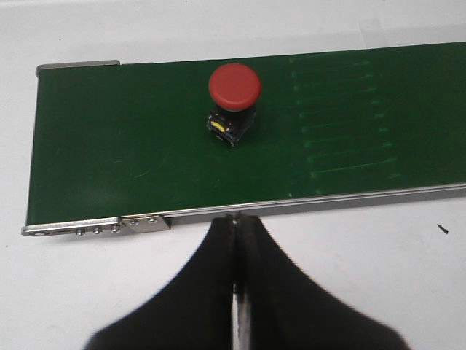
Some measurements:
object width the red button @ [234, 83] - 1.5 inches
